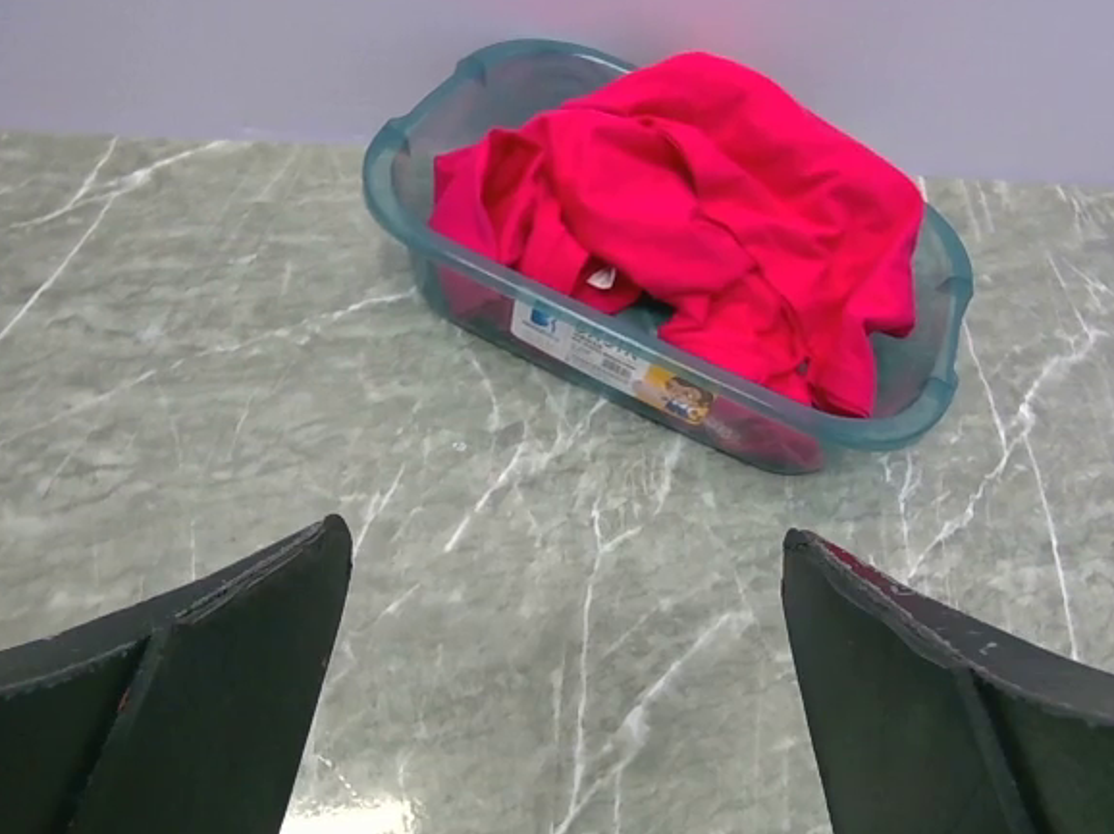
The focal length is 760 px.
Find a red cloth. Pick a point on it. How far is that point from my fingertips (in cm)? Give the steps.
Where the fingertips would meet: pixel (562, 543), depth ≈ 14.9 cm
Red cloth: pixel (687, 178), depth ≈ 50.3 cm
Ahead = object depth - fingertip depth = 50.3 - 14.9 = 35.4 cm
Right of the fingertips ≈ 6.9 cm
Down from the fingertips ≈ -20.2 cm
Total distance = sqrt(ahead^2 + right^2 + down^2) = sqrt(35.4^2 + 6.9^2 + (-20.2)^2) = 41.3 cm
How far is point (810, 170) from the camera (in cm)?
50.6
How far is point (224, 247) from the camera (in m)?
0.48
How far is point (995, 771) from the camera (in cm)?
7.1
